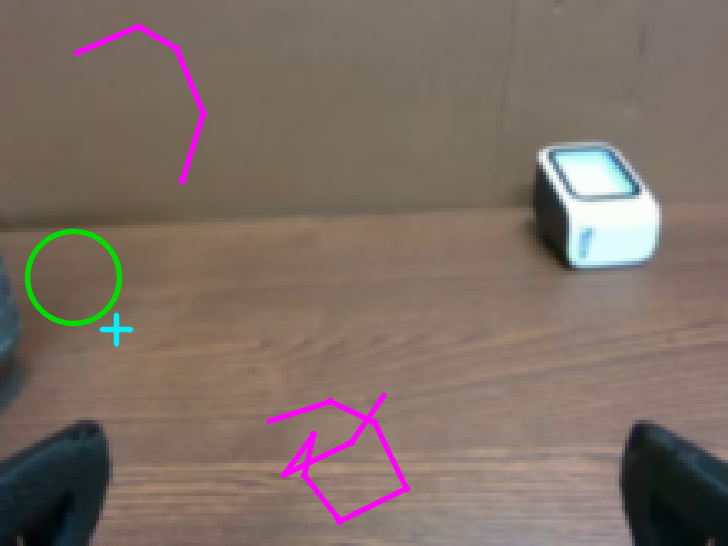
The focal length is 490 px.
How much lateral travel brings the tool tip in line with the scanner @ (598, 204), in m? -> right by 0.227
